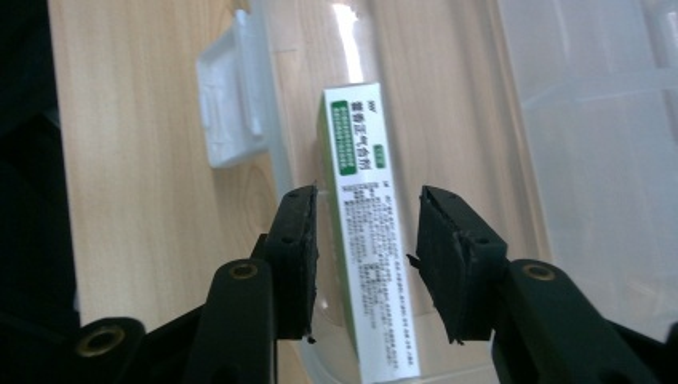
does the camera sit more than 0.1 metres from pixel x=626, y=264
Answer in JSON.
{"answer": true}
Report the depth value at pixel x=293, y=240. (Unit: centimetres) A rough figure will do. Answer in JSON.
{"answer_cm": 8}
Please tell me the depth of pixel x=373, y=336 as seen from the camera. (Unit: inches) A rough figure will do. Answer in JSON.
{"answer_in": 6}
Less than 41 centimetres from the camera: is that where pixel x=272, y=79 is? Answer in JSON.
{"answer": true}
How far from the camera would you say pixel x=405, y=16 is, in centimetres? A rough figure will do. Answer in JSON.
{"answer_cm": 28}
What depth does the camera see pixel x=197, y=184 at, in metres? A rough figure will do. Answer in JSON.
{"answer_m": 0.25}
